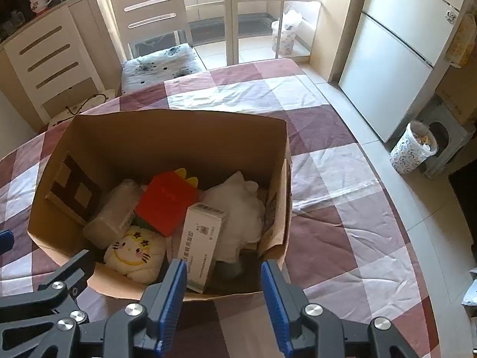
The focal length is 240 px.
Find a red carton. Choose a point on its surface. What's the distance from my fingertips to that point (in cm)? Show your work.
Where the fingertips would meet: at (224, 267), depth: about 12.9 cm
Red carton: at (166, 203), depth: about 24.0 cm
Ahead = object depth - fingertip depth = 24.0 - 12.9 = 11.1 cm
Right of the fingertips: about -5.9 cm
Down from the fingertips: about -3.5 cm
Distance = sqrt(ahead^2 + right^2 + down^2) = sqrt(11.1^2 + (-5.9)^2 + (-3.5)^2) = 13.0 cm
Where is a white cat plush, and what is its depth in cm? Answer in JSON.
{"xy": [135, 253], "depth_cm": 25.0}
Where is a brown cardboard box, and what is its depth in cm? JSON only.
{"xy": [166, 136], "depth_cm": 23.8}
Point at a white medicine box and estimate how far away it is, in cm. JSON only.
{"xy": [202, 244], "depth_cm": 23.1}
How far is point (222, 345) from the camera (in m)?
0.268
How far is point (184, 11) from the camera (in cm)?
89.7
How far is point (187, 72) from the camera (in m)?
0.922
